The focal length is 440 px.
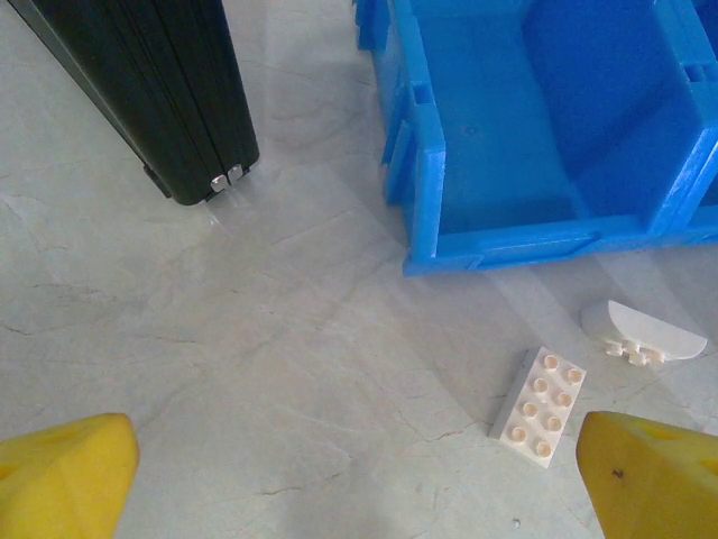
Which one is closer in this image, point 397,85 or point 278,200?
point 397,85

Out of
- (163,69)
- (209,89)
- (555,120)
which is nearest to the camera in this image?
(163,69)

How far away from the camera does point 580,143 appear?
0.995ft

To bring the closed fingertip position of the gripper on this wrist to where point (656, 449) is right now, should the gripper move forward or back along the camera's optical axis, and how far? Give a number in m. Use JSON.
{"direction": "back", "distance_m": 0.022}

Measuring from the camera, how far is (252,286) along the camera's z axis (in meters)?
0.290

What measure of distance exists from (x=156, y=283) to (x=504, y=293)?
23.2cm

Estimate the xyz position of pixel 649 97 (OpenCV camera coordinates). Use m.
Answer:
(0.162, -0.095, 0.239)

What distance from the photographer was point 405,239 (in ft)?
1.007

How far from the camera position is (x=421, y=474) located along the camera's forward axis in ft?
0.862

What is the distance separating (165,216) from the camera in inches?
11.82

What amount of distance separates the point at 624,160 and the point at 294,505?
0.282 m

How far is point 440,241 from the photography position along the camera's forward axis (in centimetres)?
24.8

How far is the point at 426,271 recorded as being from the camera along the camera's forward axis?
0.269 m

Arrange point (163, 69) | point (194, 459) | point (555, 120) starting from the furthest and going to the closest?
point (555, 120) > point (194, 459) > point (163, 69)

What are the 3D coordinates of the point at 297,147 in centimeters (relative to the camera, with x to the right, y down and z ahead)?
(-4.0, -9.0, 32.2)

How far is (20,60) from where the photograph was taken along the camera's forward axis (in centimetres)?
33.0

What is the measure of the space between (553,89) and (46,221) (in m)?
0.377

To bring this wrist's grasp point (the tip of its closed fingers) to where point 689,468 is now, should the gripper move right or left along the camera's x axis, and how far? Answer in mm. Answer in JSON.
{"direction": "right", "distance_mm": 50}

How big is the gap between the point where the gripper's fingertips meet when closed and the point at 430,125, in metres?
0.153

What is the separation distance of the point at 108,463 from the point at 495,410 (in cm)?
24.3

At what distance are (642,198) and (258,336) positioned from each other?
9.50 inches

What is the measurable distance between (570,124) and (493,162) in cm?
6.0

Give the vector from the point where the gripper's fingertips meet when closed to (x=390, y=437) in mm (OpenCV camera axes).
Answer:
(23, 66, 175)

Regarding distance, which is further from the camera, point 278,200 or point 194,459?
point 278,200

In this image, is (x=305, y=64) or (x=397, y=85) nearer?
(x=397, y=85)

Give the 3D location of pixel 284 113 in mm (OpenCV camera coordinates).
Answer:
(-51, -118, 330)

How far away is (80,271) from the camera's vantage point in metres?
0.285
